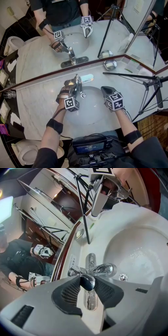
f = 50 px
- Determine whether the spot at pixel x=51, y=226 or the spot at pixel x=44, y=226 is closer to the camera.
= spot at pixel x=44, y=226
- Determine whether the spot at pixel x=69, y=231 or the spot at pixel x=90, y=238 is closer to the camera.
= spot at pixel x=90, y=238
- Determine whether the spot at pixel x=98, y=218 or the spot at pixel x=119, y=231 is closer to the camera.
= spot at pixel x=119, y=231
- If you stretched a string from the spot at pixel x=44, y=226 straight to the spot at pixel x=51, y=226, how long would it be, in millimetres? No need to be exact.
= 277
- Q: distance between the spot at pixel x=90, y=238 and the spot at pixel x=98, y=218, in millimetres? No need to be exact.
= 315
- Estimate how far from the lens the spot at pixel x=112, y=255 is. Measure in millimetres. No need to be exact.
= 219
- So how far is the spot at pixel x=69, y=231 from the spot at pixel x=119, y=231, in millimetres? No need to be exact.
= 758
